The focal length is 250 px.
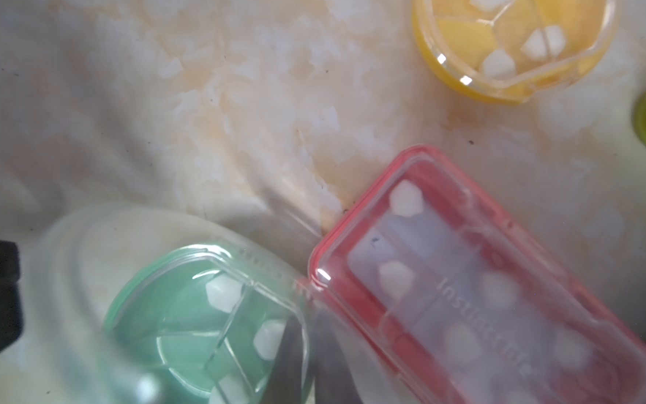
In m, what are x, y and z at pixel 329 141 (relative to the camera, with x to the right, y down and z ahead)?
(0.002, -0.026, 0.113)

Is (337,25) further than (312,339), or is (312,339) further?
(337,25)

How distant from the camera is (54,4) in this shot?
0.373 feet

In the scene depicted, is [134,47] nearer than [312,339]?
No

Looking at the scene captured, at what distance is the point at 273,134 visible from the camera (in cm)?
11.2

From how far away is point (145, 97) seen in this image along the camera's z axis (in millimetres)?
112

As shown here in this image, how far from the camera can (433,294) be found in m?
0.110

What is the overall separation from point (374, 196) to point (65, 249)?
0.477ft

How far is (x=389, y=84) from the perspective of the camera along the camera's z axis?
11.4 cm

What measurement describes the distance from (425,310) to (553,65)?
0.349ft

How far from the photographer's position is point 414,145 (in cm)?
11.3

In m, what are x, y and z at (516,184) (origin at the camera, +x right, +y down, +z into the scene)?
(0.085, -0.007, 0.113)

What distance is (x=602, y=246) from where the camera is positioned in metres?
0.112

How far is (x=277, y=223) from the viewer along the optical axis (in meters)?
0.111

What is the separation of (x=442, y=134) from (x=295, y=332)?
0.324 ft

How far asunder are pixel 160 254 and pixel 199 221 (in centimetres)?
2.3

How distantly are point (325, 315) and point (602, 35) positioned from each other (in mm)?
150

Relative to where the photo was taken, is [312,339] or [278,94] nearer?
[312,339]

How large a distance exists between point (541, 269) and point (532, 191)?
0.031 meters

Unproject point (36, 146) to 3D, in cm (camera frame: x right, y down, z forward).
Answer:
(-13.9, -2.5, 11.1)

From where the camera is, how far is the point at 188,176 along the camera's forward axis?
4.37 inches
